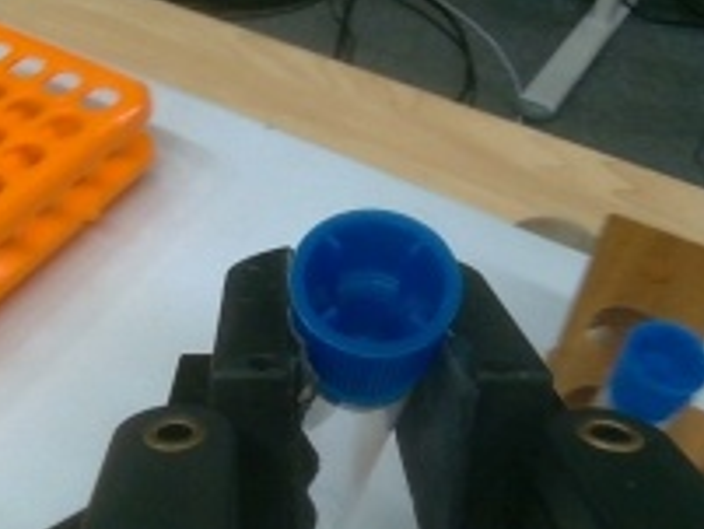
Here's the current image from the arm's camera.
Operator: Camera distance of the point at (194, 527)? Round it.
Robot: ~0.06 metres.
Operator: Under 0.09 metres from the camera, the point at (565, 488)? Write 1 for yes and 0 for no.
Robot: 1
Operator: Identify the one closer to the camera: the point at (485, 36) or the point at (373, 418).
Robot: The point at (373, 418).
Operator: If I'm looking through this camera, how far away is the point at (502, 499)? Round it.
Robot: ~0.08 metres.
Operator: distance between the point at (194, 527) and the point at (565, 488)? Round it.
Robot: ~0.03 metres.
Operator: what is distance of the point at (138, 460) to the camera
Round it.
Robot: ~0.06 metres.
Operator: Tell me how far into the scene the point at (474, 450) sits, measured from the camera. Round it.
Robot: ~0.08 metres.
